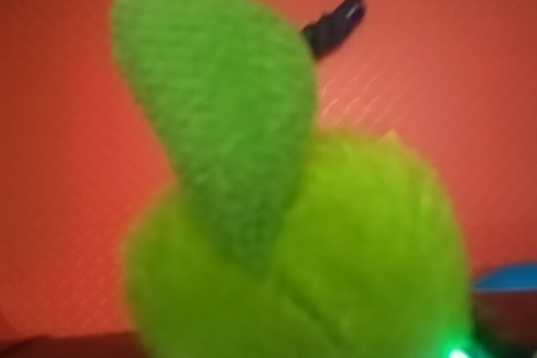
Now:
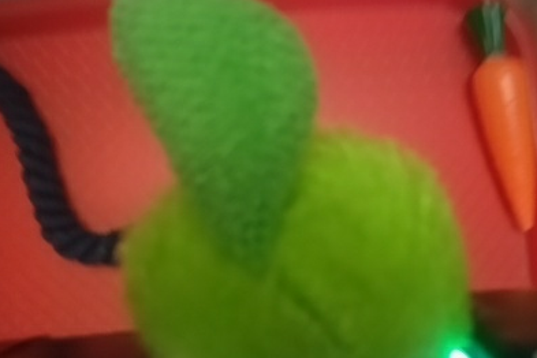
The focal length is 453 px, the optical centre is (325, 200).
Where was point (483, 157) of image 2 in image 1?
out of view
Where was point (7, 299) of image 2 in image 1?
[136, 123]
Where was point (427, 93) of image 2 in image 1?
out of view
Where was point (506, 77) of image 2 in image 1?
out of view
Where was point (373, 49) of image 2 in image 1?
out of view
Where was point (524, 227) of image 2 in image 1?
out of view
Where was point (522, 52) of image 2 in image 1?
out of view
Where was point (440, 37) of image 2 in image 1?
out of view
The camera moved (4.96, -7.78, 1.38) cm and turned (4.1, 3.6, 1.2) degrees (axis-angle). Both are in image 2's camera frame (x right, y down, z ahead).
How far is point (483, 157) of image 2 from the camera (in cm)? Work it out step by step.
Match in image 1: out of view, so can't triangulate
Depth ≈ 27.0 cm
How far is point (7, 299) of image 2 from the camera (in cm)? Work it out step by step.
Match in image 1: (136, 123)
Lens distortion: too large to triangulate
Depth ≈ 23.6 cm
